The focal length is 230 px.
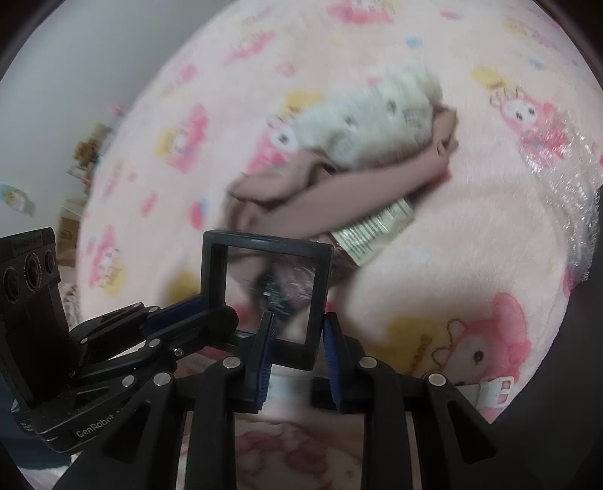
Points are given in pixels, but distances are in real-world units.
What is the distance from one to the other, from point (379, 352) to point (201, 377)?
94 millimetres

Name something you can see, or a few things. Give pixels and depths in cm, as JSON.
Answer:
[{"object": "tan garment", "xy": [339, 189], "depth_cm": 12.2}, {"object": "pink cartoon-print blanket", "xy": [433, 264], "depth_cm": 11.1}]

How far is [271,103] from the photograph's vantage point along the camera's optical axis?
173 millimetres

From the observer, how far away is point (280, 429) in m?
0.127

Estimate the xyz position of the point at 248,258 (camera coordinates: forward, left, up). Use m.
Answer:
(0.125, 0.027, -0.001)

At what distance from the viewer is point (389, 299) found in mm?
120

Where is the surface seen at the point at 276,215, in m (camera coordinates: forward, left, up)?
(0.138, 0.013, 0.025)

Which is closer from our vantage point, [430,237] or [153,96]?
[430,237]

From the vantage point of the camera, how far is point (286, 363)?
11.7cm

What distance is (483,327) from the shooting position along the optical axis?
0.301 ft

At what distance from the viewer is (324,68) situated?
0.156 m

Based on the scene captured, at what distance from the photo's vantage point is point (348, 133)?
0.114 m

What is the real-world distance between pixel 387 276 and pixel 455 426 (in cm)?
8.8

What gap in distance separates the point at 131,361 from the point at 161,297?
142 mm

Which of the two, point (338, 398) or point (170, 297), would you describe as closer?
point (338, 398)

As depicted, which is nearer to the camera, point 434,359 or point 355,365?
point 355,365

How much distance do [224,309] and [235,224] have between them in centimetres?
5.8

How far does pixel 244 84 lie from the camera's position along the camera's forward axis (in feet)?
0.622
